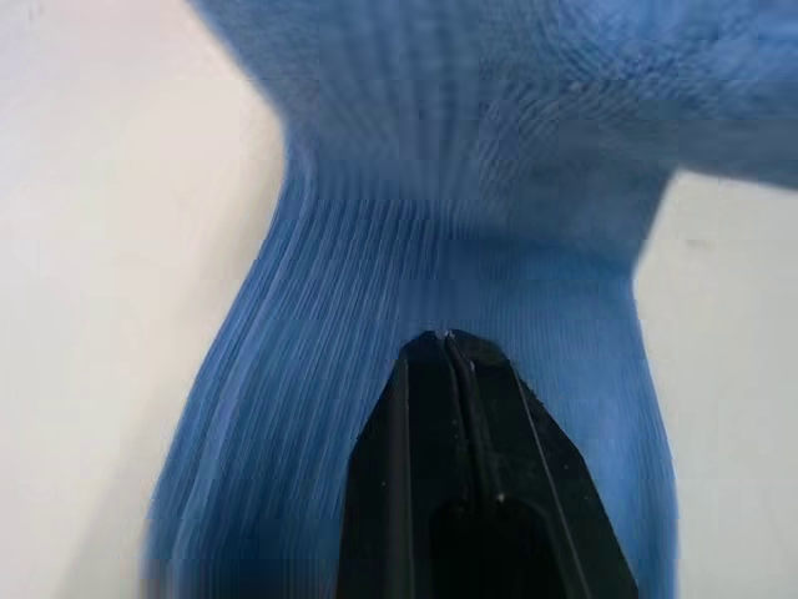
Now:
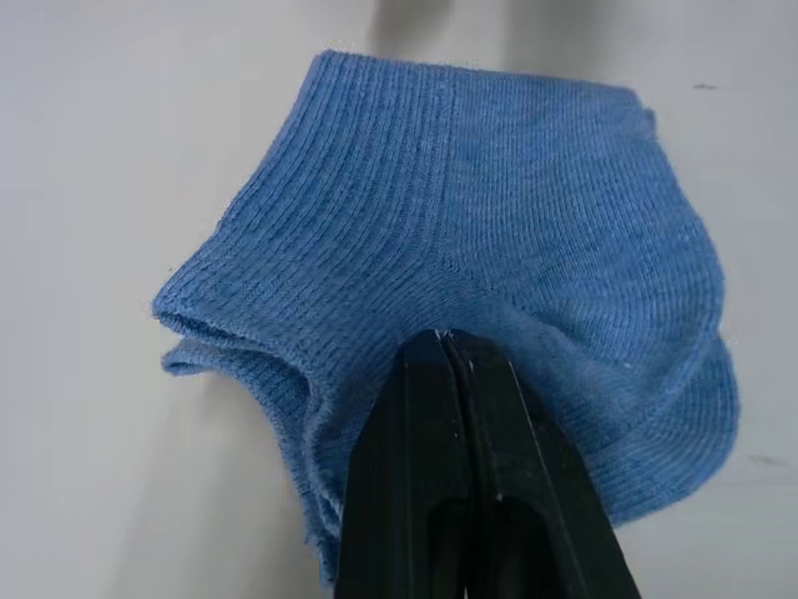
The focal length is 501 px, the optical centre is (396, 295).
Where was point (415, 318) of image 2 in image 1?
hidden
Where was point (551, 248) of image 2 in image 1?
hidden
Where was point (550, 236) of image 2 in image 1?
hidden
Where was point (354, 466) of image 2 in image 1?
on the gripper
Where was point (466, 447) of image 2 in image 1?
on the gripper
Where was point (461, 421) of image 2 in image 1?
on the gripper
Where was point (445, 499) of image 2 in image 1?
on the gripper
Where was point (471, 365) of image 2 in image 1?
on the gripper
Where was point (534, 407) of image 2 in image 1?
on the gripper
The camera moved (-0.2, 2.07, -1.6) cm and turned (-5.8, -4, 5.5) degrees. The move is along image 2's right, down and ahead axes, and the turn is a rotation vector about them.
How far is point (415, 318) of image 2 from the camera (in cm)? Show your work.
Same point in image 1: hidden, so can't triangulate
Depth by eye: about 9.7 cm
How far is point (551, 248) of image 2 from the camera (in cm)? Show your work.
Same point in image 1: hidden, so can't triangulate
Depth by eye: about 10.6 cm
